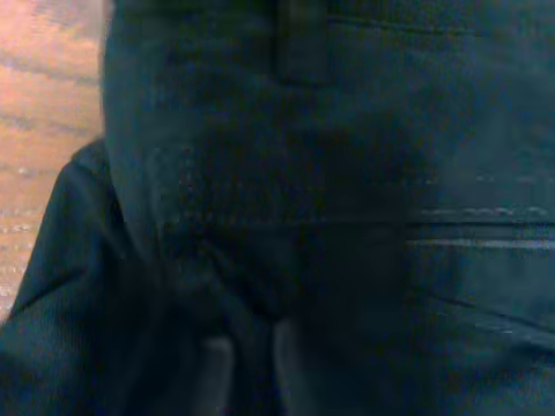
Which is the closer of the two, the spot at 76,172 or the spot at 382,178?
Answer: The spot at 76,172
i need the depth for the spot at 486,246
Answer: ~0.178m
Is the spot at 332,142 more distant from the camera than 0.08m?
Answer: Yes
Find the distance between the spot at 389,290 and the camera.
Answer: ~0.164m
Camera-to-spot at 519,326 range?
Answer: ~0.183m
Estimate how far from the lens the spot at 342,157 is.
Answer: ~0.168m
